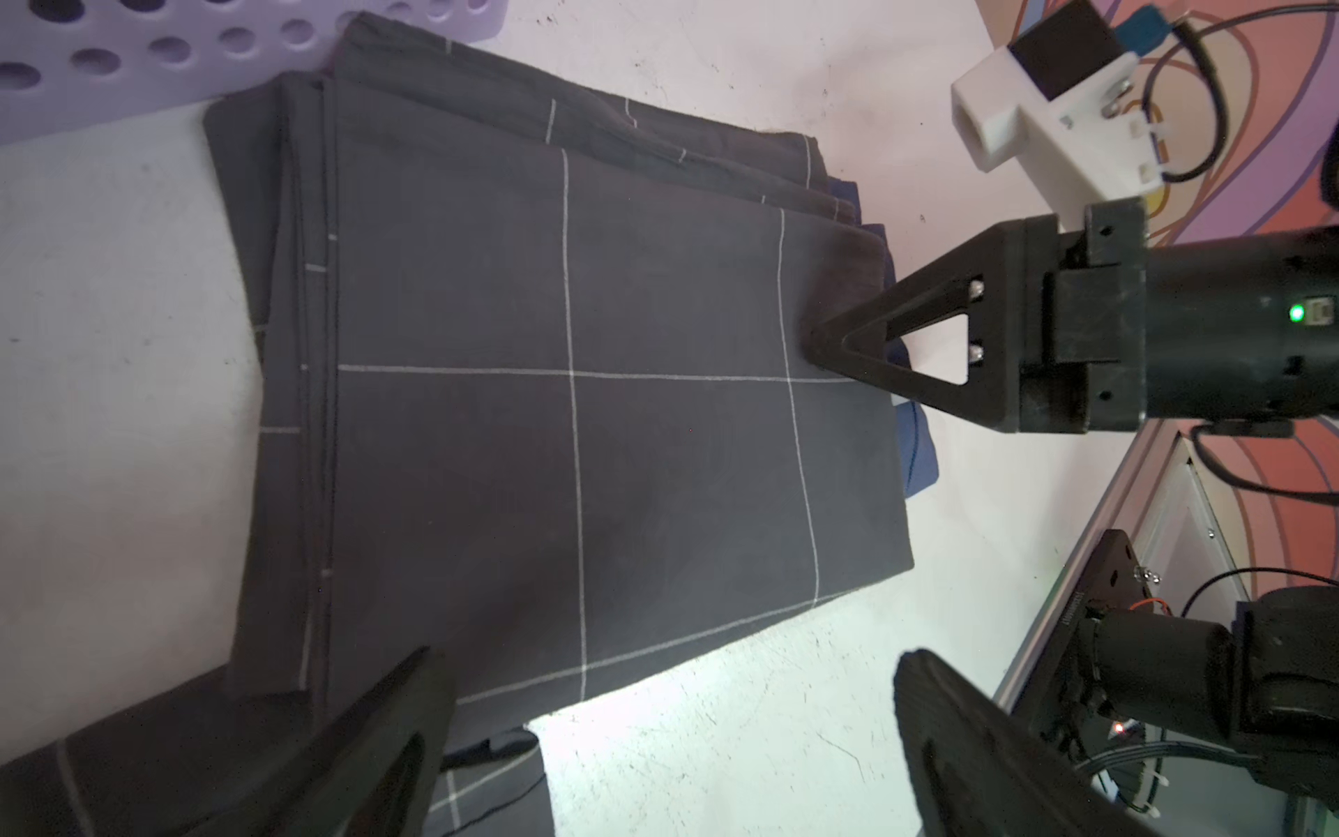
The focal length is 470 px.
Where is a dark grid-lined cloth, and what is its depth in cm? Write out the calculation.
Location: (569, 478)
Edge pixels: (546, 73), (574, 701)
Size in pixels = √((574 − 546)² + (701 − 73)²) = 629 px
Real size ≈ 19.8 cm
Depth = focal length × real size / size in pixels = 470 × 19.8 / 629 = 14.8 cm
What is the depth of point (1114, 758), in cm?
28.5
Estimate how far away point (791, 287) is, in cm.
21.3
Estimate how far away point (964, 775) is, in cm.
7.6
